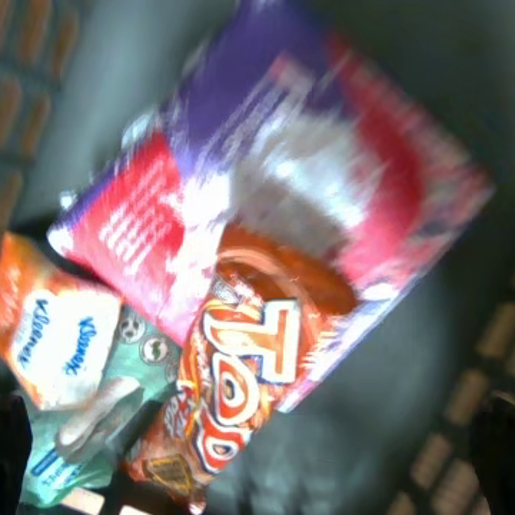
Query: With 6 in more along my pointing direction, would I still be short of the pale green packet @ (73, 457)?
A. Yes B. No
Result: B
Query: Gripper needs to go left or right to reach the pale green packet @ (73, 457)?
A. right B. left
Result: B
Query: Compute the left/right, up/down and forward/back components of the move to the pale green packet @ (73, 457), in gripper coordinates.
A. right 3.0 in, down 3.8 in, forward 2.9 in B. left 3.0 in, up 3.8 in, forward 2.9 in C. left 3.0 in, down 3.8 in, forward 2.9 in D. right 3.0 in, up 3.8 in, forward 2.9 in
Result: C
